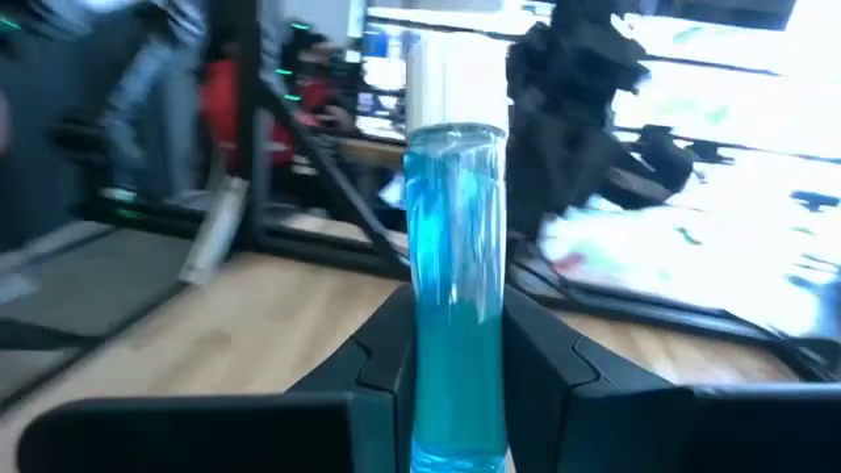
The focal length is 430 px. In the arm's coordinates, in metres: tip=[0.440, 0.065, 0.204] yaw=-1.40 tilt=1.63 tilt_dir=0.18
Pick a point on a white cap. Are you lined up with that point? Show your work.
White cap: pixel (457, 86)
Spot straight below the gripper: (459, 306)
Offset right in the image ~ -0.008 m
Offset up in the image ~ -0.008 m, ignoring height (the point only appears above the landing spot because of the viewpoint)
Image right, in the arm's axes = (cos(yaw), sin(yaw)) = (cos(-1.40), sin(-1.40)) = (0.170, -0.985)
Image up, in the arm's axes = (-sin(yaw), cos(yaw)) = (0.985, 0.170)
Move = offset right * image right + offset up * image up = -0.008 * (0.170, -0.985) + (-0.008) * (0.985, 0.170) = (-0.009, 0.007) m
Goal = tip + move = (0.440, 0.065) + (-0.009, 0.007) = (0.431, 0.072) m
Distance to move = sqrt((-0.009)**2 + 0.007**2) = 0.011 m
Lined up (within 0.02 m)? 0.011 < 0.02, so yes
